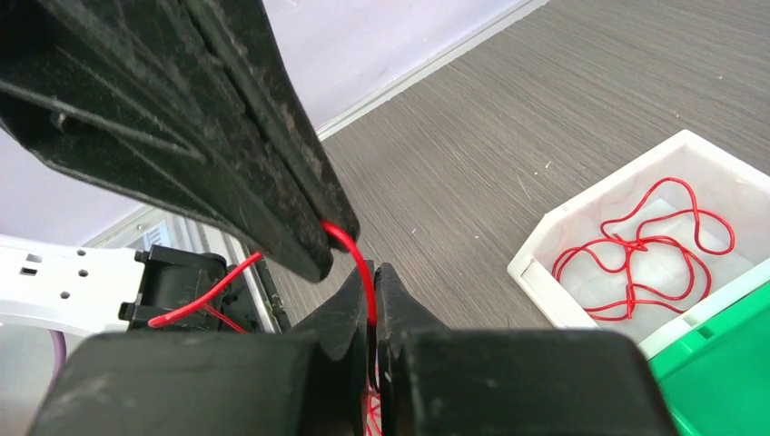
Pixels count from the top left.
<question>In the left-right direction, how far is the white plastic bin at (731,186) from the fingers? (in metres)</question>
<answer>0.27 m to the right</answer>
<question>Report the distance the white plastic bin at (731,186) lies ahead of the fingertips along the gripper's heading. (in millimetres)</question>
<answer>roughly 131 mm</answer>
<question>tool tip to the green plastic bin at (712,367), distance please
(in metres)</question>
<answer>roughly 0.30 m</answer>
